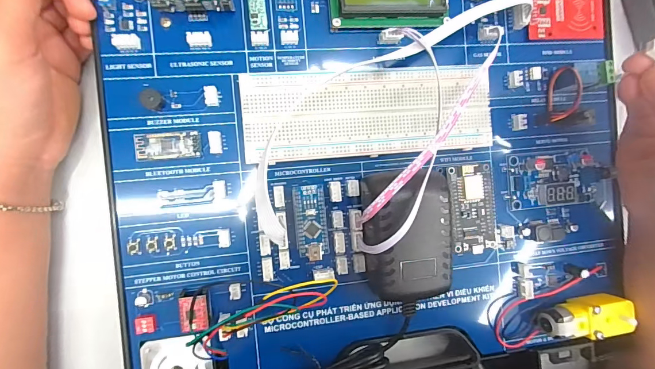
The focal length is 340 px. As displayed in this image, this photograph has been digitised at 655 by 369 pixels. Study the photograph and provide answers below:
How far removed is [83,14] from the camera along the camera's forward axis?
0.194 metres

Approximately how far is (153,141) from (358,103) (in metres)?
0.128

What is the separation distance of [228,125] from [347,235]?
105mm

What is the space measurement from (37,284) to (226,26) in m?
0.201

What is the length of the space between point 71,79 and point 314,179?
17.3 cm

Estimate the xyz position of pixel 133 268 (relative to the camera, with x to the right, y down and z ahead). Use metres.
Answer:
(-0.119, 0.052, 0.211)

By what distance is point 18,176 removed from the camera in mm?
190

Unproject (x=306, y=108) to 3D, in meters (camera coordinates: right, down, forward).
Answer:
(-0.013, -0.047, 0.215)

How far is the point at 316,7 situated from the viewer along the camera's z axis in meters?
0.223

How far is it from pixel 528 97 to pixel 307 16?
0.167m

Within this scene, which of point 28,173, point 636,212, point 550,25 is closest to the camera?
point 28,173

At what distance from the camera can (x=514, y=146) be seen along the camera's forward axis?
24.8 centimetres

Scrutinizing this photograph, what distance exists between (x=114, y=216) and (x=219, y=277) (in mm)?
73

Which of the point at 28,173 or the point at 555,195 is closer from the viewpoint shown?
the point at 28,173

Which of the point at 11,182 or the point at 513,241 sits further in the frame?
the point at 513,241

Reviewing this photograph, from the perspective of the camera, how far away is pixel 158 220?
0.699ft

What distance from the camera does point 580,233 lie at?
255 millimetres

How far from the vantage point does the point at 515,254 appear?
249 mm

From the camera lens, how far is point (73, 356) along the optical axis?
244mm

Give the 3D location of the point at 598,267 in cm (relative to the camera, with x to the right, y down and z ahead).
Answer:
(20.5, 6.3, 26.0)

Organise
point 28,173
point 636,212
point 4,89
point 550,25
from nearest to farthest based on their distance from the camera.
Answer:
point 4,89 → point 28,173 → point 636,212 → point 550,25

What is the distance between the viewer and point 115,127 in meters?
0.208
